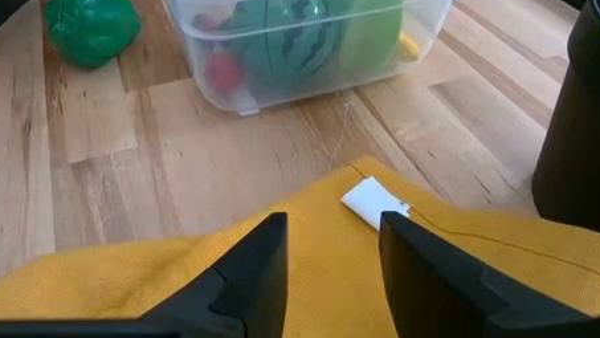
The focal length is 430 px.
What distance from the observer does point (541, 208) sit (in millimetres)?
213

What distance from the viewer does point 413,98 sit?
10.72 inches

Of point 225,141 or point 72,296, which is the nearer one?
point 72,296

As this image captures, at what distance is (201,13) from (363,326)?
14.9 centimetres

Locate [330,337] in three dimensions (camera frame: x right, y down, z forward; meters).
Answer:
(0.011, 0.062, 0.163)

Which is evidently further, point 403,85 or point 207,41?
point 403,85

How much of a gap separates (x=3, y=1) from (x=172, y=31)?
4.20 inches

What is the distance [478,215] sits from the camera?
0.597 ft

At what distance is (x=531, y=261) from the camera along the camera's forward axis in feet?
0.523

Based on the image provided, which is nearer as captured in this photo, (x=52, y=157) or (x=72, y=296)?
(x=72, y=296)

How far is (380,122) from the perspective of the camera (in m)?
0.255

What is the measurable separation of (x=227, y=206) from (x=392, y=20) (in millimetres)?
134

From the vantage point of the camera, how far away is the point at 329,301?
0.171 meters

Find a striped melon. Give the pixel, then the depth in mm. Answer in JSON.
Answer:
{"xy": [284, 28], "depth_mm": 212}

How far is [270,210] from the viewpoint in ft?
0.620

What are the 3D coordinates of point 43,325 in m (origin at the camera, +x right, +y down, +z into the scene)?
(-0.022, 0.013, 0.037)

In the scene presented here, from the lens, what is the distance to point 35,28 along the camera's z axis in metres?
0.302

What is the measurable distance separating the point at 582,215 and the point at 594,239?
0.034 metres
